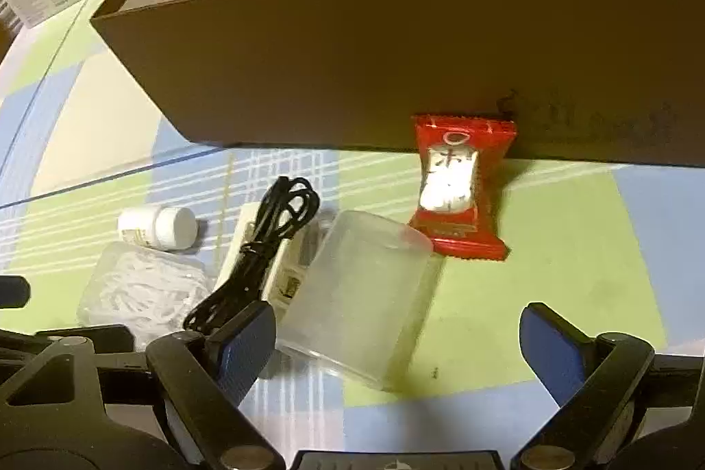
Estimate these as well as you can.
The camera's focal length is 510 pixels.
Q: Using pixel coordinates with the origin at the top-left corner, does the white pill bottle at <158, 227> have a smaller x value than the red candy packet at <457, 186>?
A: Yes
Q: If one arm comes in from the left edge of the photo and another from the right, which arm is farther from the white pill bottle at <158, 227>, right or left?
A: Right
